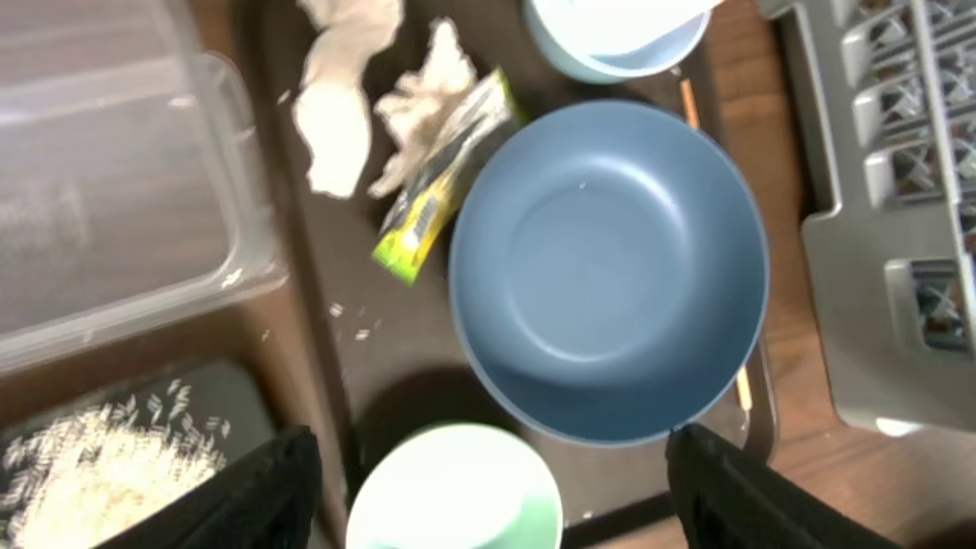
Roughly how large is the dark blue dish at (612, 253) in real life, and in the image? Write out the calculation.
Actual span ≈ 20.4 cm
Opposite edges: (609, 101), (609, 444)
Span in the image = 444 − 101 = 343 px
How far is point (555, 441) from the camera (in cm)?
33.2
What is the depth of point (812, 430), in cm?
37.9
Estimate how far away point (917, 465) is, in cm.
40.1
